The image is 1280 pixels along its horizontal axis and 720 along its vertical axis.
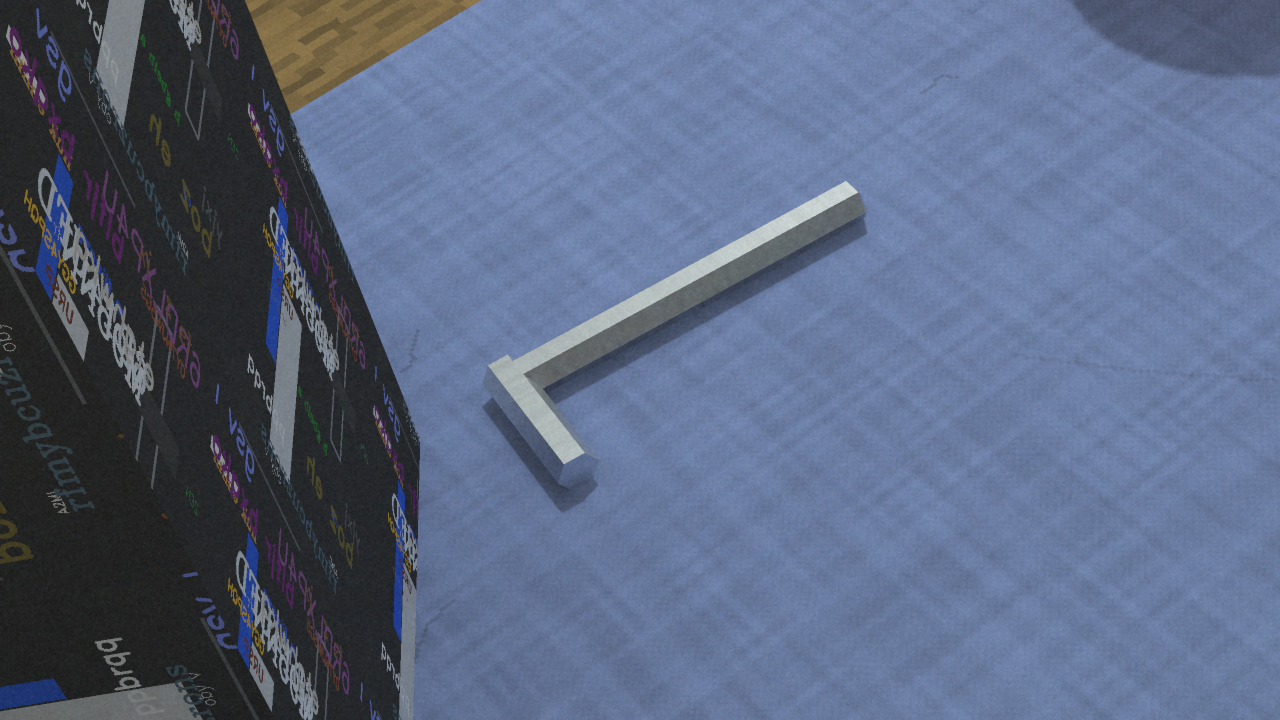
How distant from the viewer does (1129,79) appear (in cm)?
38.2

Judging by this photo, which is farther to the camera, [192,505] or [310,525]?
[310,525]

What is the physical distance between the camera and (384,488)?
327 millimetres

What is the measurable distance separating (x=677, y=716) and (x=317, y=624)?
5.7 cm

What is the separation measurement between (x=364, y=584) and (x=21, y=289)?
106mm

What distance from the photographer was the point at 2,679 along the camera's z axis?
0.813 ft

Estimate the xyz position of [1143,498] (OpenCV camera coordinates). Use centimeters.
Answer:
(7.0, 1.9, 32.2)

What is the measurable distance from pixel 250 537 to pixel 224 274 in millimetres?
31

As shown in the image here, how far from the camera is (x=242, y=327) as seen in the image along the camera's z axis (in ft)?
0.88

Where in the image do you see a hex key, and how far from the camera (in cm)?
(646,319), 35.9 cm

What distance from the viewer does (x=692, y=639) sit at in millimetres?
321

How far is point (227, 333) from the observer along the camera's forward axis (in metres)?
0.26

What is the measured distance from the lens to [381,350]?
340mm

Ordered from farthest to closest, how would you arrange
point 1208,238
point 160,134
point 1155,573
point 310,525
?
point 1208,238 → point 1155,573 → point 310,525 → point 160,134

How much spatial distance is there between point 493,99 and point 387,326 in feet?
0.18

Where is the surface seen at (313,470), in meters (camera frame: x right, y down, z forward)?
(-0.041, 0.014, 0.290)

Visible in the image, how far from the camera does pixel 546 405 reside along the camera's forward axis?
34.9cm

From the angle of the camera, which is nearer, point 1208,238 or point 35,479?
point 35,479
